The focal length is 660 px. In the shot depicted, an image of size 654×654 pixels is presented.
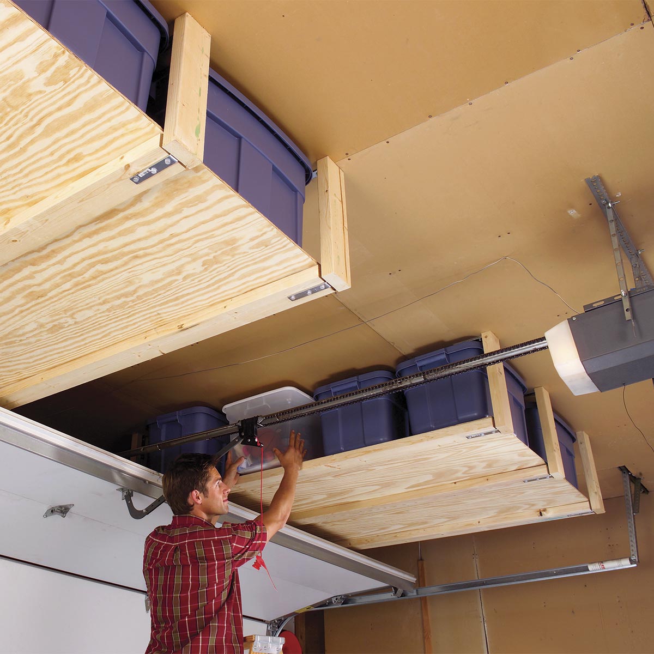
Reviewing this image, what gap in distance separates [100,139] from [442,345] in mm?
1832

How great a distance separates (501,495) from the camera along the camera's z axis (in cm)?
314

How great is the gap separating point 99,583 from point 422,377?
1.82m

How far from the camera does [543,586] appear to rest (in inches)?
166

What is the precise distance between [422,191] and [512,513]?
6.56 feet

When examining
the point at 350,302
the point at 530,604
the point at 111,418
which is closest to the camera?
the point at 350,302

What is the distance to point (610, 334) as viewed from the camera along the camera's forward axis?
71.6 inches

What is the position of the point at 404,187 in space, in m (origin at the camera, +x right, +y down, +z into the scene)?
(0.25, -0.45, 2.12)

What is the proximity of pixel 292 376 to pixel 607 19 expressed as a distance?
197 centimetres

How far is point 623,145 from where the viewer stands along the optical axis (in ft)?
6.45

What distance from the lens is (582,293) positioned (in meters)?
2.56

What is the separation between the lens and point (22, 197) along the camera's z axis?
152cm

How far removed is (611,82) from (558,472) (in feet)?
5.56

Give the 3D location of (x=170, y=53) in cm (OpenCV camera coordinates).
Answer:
(-40, -70, 169)

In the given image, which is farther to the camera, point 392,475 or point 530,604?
point 530,604

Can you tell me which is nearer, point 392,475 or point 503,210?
point 503,210

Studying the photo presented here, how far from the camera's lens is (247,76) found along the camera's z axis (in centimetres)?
182

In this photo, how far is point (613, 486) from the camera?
422cm

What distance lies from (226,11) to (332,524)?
2592 mm

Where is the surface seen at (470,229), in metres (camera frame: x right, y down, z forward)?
(0.49, -0.33, 2.27)

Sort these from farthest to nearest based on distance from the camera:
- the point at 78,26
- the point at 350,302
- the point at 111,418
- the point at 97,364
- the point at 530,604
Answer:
the point at 530,604
the point at 111,418
the point at 350,302
the point at 97,364
the point at 78,26

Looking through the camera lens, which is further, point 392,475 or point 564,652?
point 564,652

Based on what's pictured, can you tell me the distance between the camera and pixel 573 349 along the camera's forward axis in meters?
1.85
